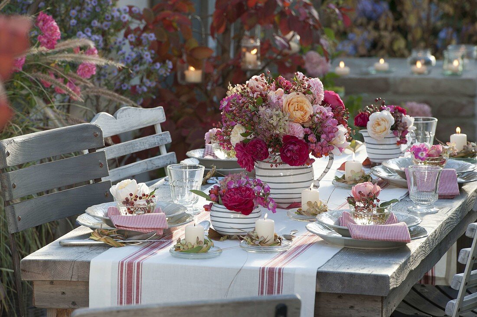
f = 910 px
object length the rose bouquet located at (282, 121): 1 ft.
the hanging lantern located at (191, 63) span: 1 ft.
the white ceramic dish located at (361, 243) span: 1 ft.
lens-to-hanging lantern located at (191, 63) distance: 14 ft.
